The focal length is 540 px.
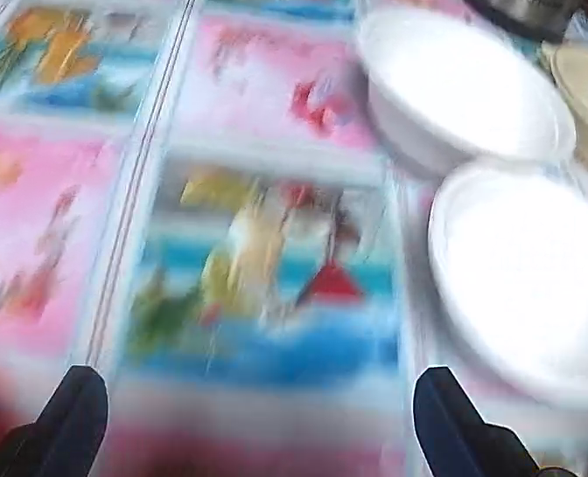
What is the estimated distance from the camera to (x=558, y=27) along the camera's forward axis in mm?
453

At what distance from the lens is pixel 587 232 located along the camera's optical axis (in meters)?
0.257

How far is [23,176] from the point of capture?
0.783ft

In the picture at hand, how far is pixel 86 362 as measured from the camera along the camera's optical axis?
194 millimetres

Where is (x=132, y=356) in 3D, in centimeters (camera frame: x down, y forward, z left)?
(4.6, 20.0, 6.3)

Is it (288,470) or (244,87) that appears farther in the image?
(244,87)

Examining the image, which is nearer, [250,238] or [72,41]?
[250,238]

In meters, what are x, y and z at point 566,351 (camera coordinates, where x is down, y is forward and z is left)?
(0.058, 0.246, -0.140)

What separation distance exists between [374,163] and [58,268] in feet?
0.581

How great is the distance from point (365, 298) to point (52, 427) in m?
0.175

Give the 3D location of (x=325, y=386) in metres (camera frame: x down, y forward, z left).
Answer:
(0.060, 0.213, -0.013)

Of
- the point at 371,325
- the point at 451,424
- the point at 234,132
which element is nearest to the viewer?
the point at 451,424

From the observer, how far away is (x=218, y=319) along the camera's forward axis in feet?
0.721

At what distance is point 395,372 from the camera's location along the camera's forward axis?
223 millimetres

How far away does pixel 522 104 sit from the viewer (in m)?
0.321

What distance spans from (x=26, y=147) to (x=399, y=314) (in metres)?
0.202

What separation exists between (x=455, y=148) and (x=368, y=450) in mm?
152

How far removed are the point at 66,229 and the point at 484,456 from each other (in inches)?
7.96

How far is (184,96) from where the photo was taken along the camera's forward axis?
11.77 inches

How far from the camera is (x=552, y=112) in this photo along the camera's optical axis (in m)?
0.309

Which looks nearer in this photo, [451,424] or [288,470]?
[451,424]

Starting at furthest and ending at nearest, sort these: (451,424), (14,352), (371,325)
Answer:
(371,325), (14,352), (451,424)

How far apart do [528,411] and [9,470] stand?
221 millimetres
